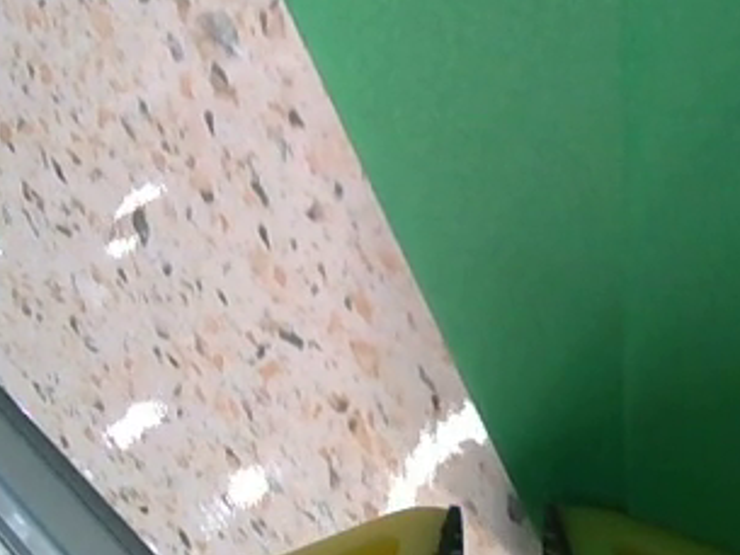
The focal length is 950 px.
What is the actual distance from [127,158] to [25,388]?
0.231 ft

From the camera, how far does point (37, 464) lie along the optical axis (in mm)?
191

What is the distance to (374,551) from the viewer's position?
8.3cm

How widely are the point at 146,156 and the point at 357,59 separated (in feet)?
0.140

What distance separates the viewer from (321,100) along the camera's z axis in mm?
95

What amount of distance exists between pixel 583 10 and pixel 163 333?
8.4 centimetres

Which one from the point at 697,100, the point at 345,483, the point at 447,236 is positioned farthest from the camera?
the point at 345,483

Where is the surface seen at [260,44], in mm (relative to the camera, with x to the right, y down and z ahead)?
(-11, -24, 98)

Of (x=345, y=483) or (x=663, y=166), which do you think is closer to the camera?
(x=663, y=166)

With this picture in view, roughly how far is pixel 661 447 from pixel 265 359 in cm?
5.5

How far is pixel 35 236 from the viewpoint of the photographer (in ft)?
0.497

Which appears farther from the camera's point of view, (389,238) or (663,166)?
(389,238)

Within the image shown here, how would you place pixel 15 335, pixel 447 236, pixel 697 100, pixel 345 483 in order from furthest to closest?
pixel 15 335, pixel 345 483, pixel 447 236, pixel 697 100

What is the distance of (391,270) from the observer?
97 mm

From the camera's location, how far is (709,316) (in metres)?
0.072

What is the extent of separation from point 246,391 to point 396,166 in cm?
4.8

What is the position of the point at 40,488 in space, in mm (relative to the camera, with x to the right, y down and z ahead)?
(-62, 40, 194)

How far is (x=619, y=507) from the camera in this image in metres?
0.087

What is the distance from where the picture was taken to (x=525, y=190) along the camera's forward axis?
0.261ft

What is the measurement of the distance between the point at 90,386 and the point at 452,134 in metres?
0.095

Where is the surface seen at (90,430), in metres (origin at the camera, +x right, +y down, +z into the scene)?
(-0.045, 0.025, 0.164)

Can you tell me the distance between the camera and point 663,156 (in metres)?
0.069

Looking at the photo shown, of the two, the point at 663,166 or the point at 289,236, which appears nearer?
the point at 663,166
